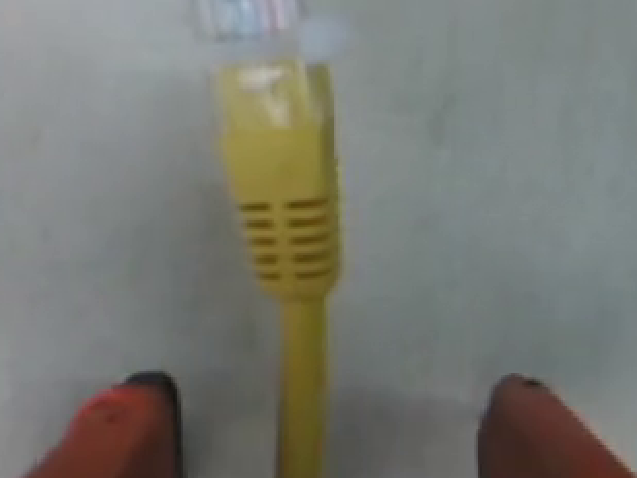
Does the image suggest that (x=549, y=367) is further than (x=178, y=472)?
Yes

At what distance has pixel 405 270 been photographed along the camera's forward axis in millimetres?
139

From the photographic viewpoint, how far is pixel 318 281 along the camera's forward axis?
0.125m

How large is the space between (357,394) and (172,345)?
26mm

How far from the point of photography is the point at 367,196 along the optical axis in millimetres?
139

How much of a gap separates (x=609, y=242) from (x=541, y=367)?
0.069 ft

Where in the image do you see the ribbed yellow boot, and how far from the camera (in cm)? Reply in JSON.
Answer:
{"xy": [285, 194], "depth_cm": 12.1}

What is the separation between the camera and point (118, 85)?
13.2 cm

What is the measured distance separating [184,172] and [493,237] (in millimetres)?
44

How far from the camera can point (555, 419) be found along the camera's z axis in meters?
0.106

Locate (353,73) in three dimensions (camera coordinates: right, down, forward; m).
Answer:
(0.005, -0.023, 0.139)

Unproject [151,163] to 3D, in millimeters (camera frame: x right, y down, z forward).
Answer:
(-22, -10, 132)

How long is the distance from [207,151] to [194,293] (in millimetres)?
19

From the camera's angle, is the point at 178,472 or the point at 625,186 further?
the point at 625,186

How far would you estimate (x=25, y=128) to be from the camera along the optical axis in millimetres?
130

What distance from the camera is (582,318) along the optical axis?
145 mm

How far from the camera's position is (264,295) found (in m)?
0.134
